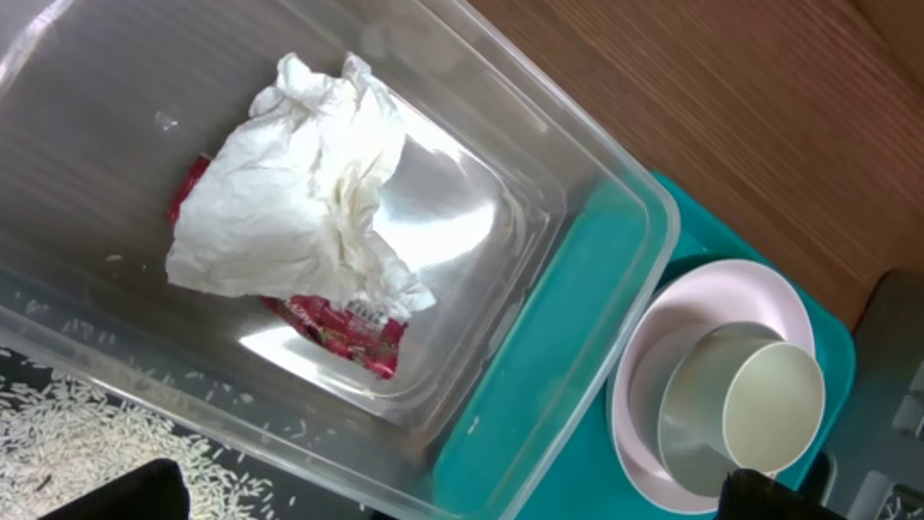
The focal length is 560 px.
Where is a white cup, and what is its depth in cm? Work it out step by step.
Location: (745, 402)
Edges: (688, 356), (813, 434)
Apparent size = sqrt((813 - 688)^2 + (434 - 356)^2) = 147 px
True size: about 8.5 cm
Depth = focal length * true size / apparent size = 560 * 8.5 / 147 = 32.4 cm
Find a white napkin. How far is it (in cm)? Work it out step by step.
Location: (276, 238)
Edges: (298, 293), (328, 76)
Apparent size = sqrt((328 - 298)^2 + (293 - 76)^2) = 219 px
True size: about 10.7 cm
Depth = focal length * true size / apparent size = 560 * 10.7 / 219 = 27.4 cm
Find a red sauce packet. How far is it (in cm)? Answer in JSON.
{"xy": [356, 334], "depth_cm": 27.9}
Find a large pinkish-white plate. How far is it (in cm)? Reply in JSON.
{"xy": [733, 291], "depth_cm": 39.7}
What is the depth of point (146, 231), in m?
0.275
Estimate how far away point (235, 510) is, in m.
0.311
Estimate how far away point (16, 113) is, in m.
0.250
